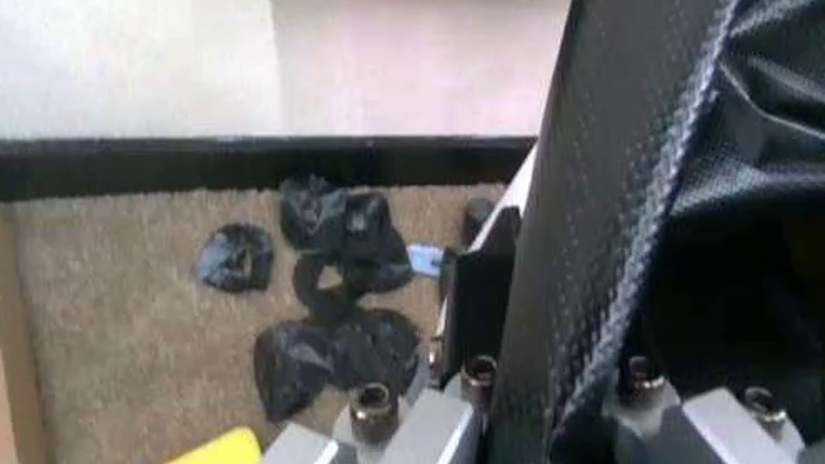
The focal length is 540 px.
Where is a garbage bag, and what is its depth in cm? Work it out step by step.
Position in the image: (235, 262)
Opposite edges: (199, 258), (272, 258)
Apparent size = 272 − 199 = 73 px
Physical size ≈ 6.1 cm
Depth = focal length × physical size / apparent size = 540 × 6.1 / 73 = 45.1 cm
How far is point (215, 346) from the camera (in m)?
0.446
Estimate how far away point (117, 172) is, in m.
0.457
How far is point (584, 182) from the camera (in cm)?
8.9
